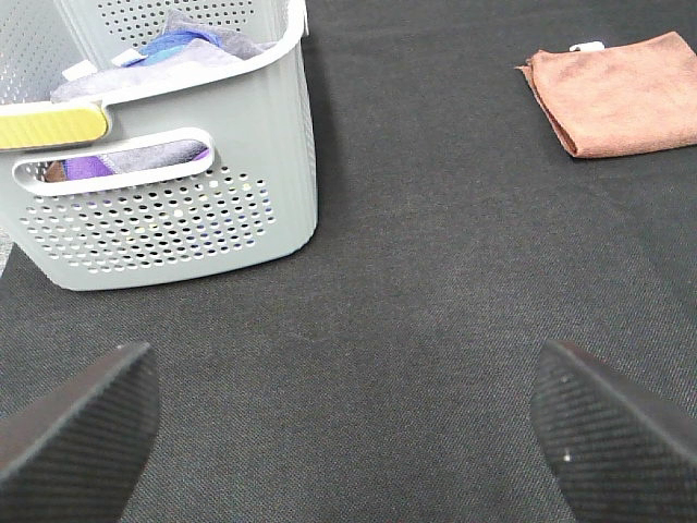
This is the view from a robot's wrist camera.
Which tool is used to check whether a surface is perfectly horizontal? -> A spirit level
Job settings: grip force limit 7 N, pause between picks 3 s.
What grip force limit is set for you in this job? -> 7 N
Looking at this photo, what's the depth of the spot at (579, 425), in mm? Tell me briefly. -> It's roughly 98 mm from the lens.
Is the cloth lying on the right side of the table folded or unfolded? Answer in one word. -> Folded
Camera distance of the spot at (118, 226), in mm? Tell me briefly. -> It's roughly 367 mm from the lens.
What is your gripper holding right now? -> Your gripper isn't holding anything.
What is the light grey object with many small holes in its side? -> It is a plastic basket.
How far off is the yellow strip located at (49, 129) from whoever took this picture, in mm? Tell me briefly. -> Around 289 mm.
